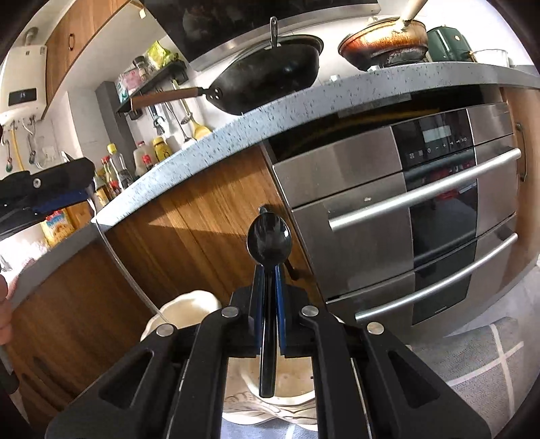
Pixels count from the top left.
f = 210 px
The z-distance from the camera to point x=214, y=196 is 337 mm.
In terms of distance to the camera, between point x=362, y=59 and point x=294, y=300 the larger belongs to point x=362, y=59.
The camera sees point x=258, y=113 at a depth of 249 mm.
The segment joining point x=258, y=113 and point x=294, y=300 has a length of 240 mm.
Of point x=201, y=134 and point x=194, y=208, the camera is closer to point x=194, y=208.
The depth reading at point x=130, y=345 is 384 mm.
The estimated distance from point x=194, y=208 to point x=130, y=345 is 417 mm.
